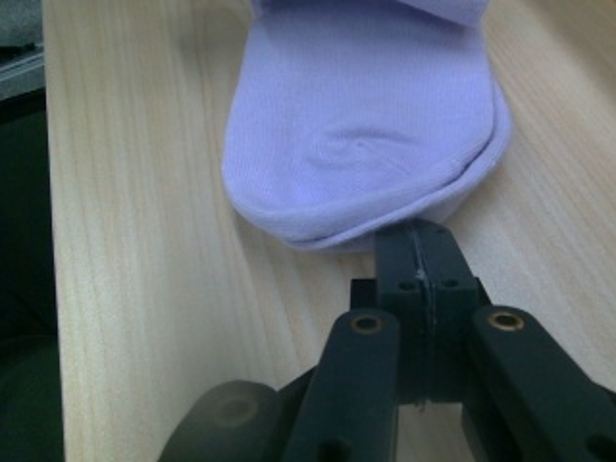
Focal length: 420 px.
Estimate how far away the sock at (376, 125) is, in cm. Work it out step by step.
True size ≈ 7.6 cm
Opposite edges: (228, 125), (511, 125)
Apparent size = 511 - 228 = 283 px
Depth = focal length * true size / apparent size = 420 * 7.6 / 283 = 11.3 cm
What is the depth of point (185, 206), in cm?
13.2
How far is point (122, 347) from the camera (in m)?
0.114
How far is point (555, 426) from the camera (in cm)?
4.7
